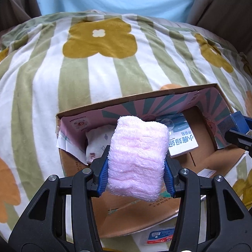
[request] Can I get the width of the folded fluffy pink towel at pixel (138, 157) in centimeters? Answer in JSON.
[reply] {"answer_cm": 4.6}
[request] Depth-wise, the folded fluffy pink towel at pixel (138, 157) or the blue-and-white carton at pixel (182, 135): which comes first? Answer in JSON.
[reply] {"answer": "folded fluffy pink towel"}
[request] How do the white patterned packet at pixel (97, 141) and the green-striped flowered blanket at pixel (78, 68) compare, which is closer to the camera? Answer in JSON.
[reply] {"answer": "white patterned packet"}
[request] Compute the depth of the open cardboard box at pixel (136, 101) in camera coordinates. I need it in centimeters. Answer in JSON.
[reply] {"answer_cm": 17.0}
